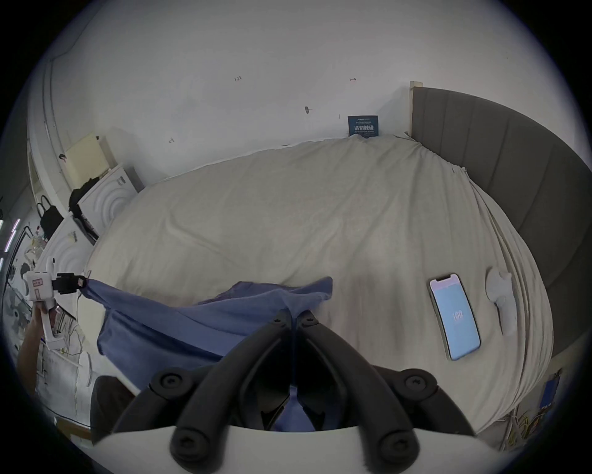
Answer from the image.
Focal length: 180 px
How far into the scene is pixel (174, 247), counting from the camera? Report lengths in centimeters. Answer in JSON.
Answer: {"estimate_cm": 42.9}
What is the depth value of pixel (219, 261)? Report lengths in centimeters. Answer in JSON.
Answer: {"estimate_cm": 36.1}
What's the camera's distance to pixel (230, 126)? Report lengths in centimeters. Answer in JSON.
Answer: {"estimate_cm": 88.7}
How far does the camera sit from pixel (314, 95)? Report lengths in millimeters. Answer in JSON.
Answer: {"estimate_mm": 741}
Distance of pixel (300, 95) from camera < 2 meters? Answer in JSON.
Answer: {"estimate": true}
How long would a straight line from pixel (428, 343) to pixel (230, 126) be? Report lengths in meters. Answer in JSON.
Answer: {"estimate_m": 1.249}
